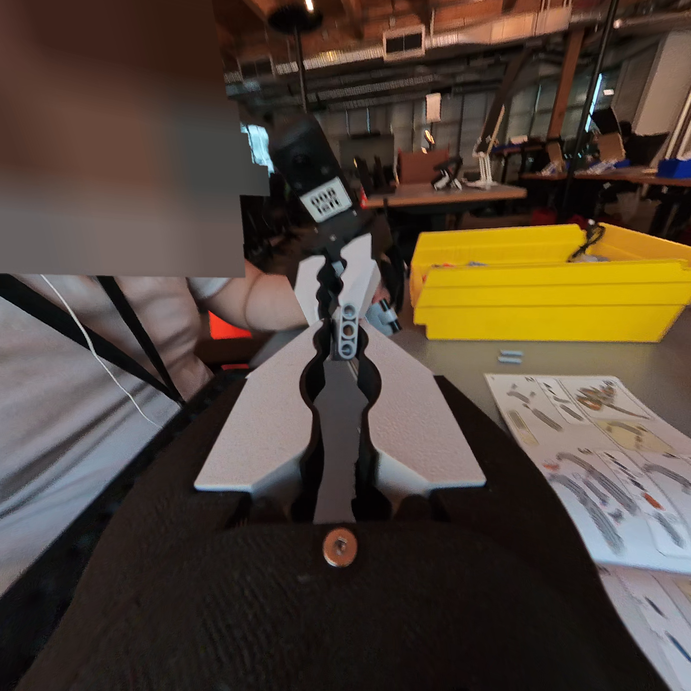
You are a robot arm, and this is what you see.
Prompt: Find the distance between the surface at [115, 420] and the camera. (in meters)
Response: 0.265

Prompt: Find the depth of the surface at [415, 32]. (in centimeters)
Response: 462.0

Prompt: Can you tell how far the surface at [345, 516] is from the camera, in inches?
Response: 7.8

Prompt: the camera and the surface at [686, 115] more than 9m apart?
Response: No.

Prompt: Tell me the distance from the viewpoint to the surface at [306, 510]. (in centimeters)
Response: 20.3

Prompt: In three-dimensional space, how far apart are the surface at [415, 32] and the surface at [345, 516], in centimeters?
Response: 684.4

